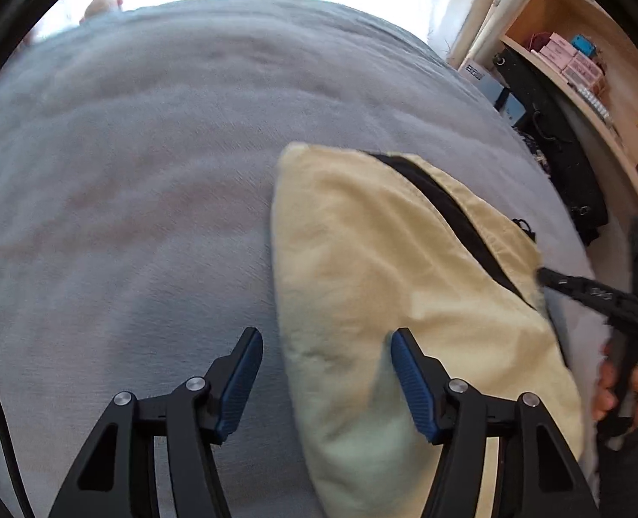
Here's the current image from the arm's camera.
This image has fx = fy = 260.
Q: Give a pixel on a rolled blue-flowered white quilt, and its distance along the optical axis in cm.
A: Rolled blue-flowered white quilt not visible.
Q: I need to know which is nearer the camera, pixel (268, 411) or pixel (514, 172).
A: pixel (268, 411)
Q: Length of the straight line joining pixel (405, 392) and pixel (149, 266)? (in cm)
A: 15.9
Q: Locate the grey blanket with one point.
A: (132, 169)
